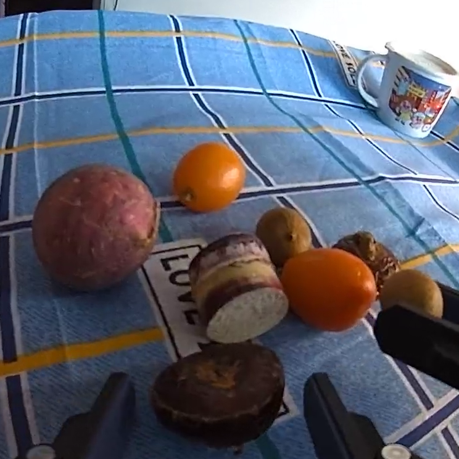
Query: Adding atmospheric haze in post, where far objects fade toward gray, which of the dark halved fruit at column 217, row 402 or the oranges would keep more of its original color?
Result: the dark halved fruit
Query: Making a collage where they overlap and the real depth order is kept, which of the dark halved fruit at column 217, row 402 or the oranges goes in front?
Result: the dark halved fruit
